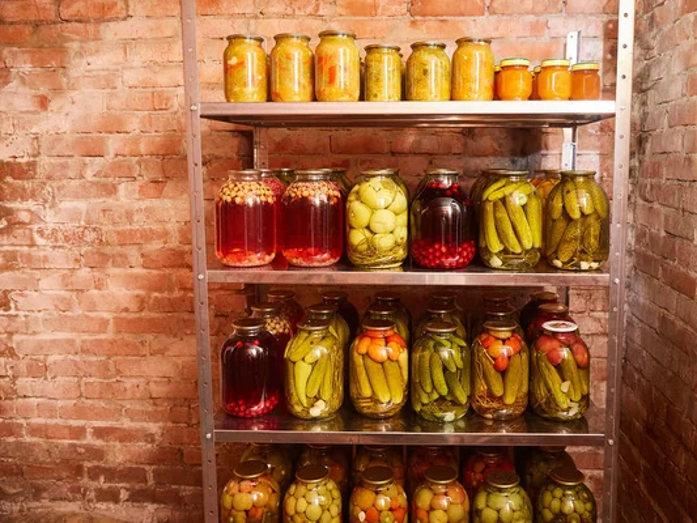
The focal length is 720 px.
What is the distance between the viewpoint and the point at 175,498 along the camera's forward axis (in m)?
2.40

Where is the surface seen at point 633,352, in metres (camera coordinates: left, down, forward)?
(-0.89, 0.28, 2.24)

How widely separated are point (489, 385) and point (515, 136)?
0.80 metres

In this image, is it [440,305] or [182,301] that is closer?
[440,305]

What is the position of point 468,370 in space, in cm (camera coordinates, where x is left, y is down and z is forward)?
(-29, 26, 175)

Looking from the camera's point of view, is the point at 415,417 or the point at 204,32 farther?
the point at 204,32

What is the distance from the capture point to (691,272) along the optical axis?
184 cm

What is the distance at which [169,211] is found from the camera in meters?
2.24

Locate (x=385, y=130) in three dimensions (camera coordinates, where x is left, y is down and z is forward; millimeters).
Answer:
(-110, -395, 2163)

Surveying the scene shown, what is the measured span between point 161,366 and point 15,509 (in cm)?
73

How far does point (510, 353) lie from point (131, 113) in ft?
4.41

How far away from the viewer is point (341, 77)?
5.36 feet

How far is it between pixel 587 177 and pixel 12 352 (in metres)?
1.86

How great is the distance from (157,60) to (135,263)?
2.05 ft

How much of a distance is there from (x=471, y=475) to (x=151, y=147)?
134 cm

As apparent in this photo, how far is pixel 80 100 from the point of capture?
2220 millimetres

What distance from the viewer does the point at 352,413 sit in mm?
1793

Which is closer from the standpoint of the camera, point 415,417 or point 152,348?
point 415,417

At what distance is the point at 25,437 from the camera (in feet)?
7.91

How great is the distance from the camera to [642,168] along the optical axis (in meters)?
2.15

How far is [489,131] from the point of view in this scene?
7.03 feet
